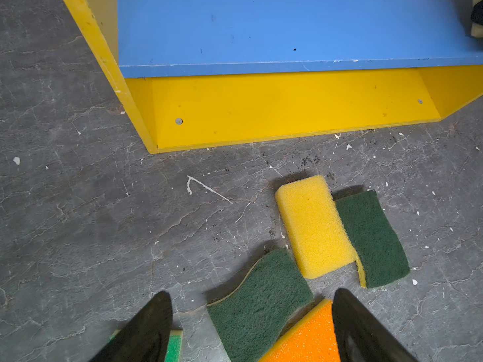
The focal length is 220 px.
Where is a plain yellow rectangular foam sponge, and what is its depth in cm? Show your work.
Position in the image: (318, 238)
Opposite edges: (288, 236), (338, 214)
Span in the image = √((338 - 288)² + (236 - 214)²) = 55 px
Actual span ≈ 7.3 cm
Depth = focal length · actual span / span in the image = 220 · 7.3 / 55 = 29.2 cm
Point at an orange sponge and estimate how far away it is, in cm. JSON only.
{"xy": [301, 361], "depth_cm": 23.8}
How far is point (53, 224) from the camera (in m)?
0.255
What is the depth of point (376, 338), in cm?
6.6
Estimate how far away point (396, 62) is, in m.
0.234
